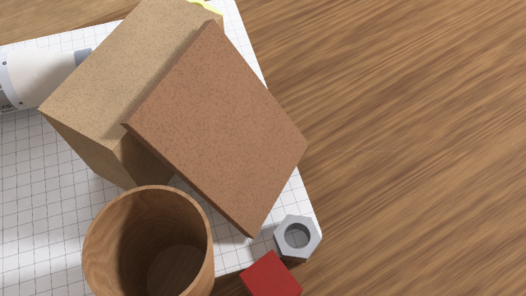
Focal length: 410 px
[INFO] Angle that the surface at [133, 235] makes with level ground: 85 deg
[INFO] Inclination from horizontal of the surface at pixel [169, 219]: 85 deg
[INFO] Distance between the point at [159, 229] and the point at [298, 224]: 4 inches
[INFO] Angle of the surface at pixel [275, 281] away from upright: 90 deg
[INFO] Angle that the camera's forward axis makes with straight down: 28 deg
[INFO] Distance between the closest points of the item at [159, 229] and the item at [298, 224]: 2 inches
